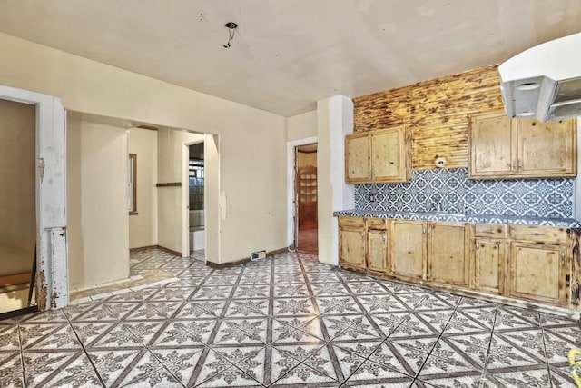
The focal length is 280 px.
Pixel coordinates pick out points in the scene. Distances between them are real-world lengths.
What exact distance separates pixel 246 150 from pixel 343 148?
1687 mm

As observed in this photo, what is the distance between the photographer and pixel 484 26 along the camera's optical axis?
2559 millimetres

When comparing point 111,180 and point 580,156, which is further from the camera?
point 111,180

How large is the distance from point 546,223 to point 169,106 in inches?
179

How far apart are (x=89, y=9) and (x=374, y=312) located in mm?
3686

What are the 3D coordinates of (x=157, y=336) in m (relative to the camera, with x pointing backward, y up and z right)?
(-2.35, -1.19, -1.11)

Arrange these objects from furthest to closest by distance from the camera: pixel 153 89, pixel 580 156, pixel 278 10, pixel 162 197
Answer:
pixel 162 197 > pixel 153 89 > pixel 580 156 > pixel 278 10

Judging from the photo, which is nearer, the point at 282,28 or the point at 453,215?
the point at 282,28

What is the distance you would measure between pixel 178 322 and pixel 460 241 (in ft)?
10.4

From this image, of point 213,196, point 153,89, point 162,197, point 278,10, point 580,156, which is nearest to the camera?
point 278,10

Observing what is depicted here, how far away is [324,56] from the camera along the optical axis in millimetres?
3135

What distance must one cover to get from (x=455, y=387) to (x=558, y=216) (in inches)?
101

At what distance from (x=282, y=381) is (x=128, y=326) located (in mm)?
1600

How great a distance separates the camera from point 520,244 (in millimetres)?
2904

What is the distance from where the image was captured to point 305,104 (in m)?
4.95

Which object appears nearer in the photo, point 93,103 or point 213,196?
point 93,103

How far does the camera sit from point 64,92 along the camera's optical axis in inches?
117

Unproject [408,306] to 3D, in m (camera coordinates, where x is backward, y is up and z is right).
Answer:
(-2.95, -1.18, 1.24)

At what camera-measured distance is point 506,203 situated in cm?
341

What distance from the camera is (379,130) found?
416 centimetres

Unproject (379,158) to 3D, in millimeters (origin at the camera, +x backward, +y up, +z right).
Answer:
(-4172, 524, 1324)

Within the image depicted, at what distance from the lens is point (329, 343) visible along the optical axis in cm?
223

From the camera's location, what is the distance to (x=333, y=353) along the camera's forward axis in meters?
2.10
